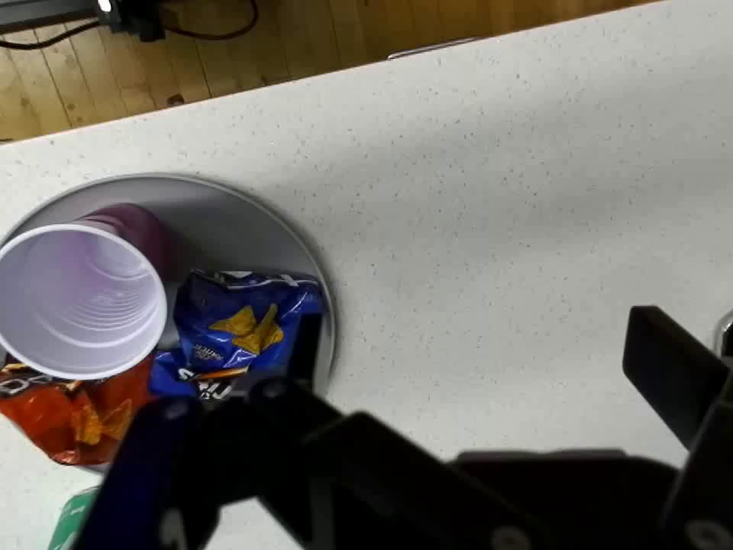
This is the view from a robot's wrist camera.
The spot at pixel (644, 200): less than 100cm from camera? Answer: Yes.
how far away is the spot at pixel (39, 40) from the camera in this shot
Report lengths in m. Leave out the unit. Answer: 1.120
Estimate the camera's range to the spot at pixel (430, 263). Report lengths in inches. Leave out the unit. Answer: 18.7
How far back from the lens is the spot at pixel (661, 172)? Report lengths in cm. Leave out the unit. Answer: 48.7
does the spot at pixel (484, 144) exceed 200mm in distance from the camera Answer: Yes.
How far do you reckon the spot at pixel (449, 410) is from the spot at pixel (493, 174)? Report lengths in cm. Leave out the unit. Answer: 22.7
